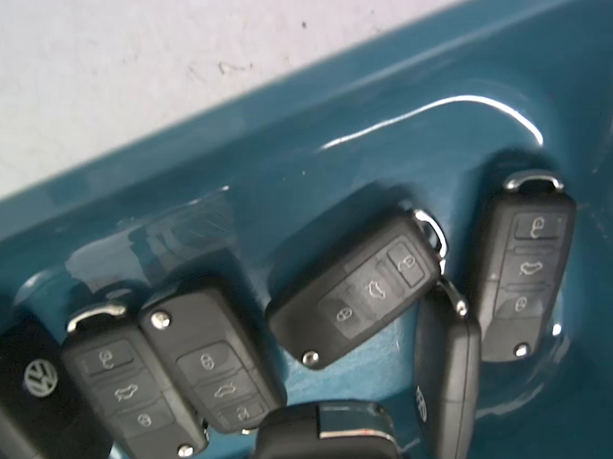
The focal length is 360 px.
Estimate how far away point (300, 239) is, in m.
0.124
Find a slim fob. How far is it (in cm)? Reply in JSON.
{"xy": [10, 390], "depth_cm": 11.0}
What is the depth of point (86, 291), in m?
0.124
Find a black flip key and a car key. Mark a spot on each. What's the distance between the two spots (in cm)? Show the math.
Black flip key: at (528, 223), depth ≈ 11.2 cm
Car key: at (148, 416), depth ≈ 12.5 cm
Gap across the image ≈ 14.0 cm
Depth gap = 12.5 - 11.2 = 1.3 cm
Distance = √(gap across the image² + depth gap²) = √(14.0² + 1.3²) = 14.1 cm
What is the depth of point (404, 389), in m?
0.155
